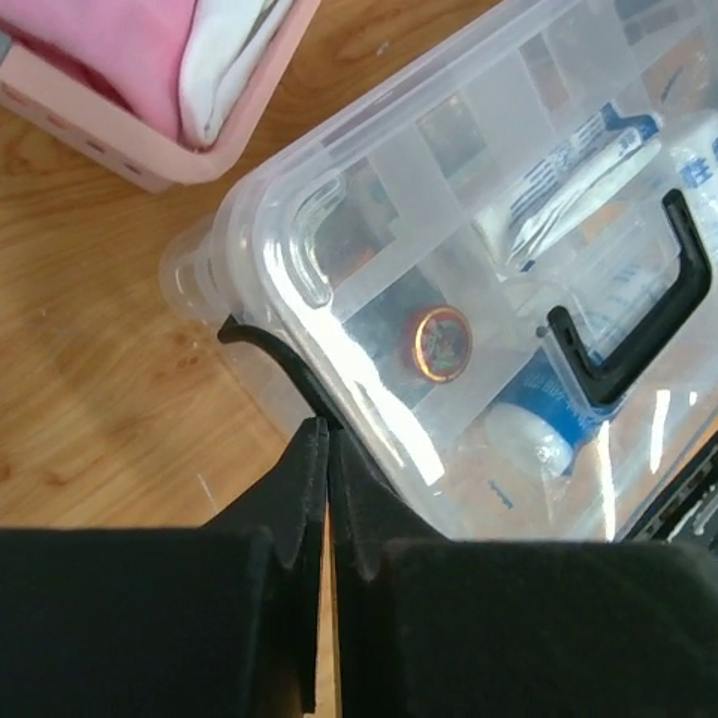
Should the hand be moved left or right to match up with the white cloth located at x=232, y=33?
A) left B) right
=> A)
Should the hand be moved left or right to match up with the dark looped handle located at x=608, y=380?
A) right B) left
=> A)
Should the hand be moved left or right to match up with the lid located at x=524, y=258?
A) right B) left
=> A)
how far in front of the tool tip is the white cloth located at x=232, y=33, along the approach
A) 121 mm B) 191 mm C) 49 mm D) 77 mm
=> A)
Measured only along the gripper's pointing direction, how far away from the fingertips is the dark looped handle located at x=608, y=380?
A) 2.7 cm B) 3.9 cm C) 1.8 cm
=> B)
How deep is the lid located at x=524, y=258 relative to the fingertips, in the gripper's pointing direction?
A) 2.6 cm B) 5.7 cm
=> B)
